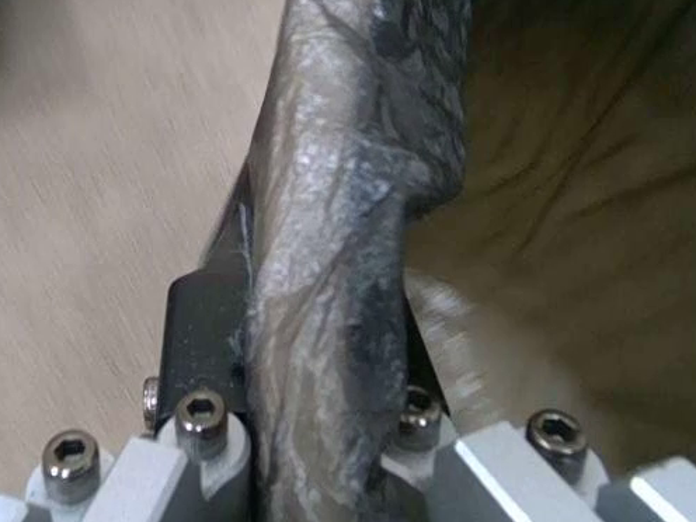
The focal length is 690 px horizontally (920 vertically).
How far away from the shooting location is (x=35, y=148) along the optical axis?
1.709 feet

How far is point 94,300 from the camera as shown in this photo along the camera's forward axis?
470 millimetres

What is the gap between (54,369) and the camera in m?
0.442

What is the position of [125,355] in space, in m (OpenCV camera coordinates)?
(-0.153, 0.049, 0.456)

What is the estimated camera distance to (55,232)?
489 mm

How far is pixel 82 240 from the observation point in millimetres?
490

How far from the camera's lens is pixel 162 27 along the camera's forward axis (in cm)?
60.2

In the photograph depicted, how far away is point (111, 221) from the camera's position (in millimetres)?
502

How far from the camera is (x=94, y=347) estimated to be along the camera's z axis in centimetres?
45.4

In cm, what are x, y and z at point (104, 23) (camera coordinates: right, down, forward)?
(-22.5, -16.6, 59.8)

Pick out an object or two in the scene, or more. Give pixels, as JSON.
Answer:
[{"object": "bin", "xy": [347, 112]}]
